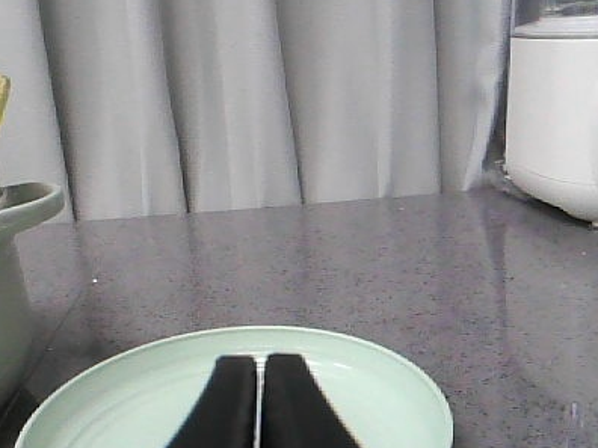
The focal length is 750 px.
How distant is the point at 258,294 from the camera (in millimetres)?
574

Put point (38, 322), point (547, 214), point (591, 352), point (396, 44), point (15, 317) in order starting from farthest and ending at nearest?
point (396, 44), point (547, 214), point (38, 322), point (591, 352), point (15, 317)

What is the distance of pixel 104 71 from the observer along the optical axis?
787 millimetres

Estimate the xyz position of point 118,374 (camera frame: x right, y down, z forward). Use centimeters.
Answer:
(-9.9, 8.3, 40.6)

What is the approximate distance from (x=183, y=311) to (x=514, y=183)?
38.3 centimetres

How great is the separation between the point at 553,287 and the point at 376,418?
242mm

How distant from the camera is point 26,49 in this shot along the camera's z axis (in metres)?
0.758

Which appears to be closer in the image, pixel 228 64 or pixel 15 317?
pixel 15 317

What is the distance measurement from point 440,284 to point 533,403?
18.1cm

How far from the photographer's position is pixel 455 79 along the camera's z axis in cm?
81.4

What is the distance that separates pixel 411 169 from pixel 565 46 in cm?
23.1

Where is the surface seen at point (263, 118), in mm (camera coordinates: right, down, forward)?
(-38, -113, 801)

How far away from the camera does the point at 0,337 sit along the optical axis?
38.2 cm

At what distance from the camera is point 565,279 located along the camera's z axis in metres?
0.569

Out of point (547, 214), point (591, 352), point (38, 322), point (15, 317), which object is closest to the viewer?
point (15, 317)

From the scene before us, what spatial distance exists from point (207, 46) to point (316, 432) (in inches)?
29.01

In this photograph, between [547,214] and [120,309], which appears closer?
[120,309]

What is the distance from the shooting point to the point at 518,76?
726mm

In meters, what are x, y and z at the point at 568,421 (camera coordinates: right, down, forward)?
(0.133, 0.098, 0.382)

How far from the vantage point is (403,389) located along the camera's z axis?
37.2 cm

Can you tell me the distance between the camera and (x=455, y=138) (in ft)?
2.722

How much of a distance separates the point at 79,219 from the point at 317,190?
0.268 meters

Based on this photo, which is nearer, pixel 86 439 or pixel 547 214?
pixel 86 439
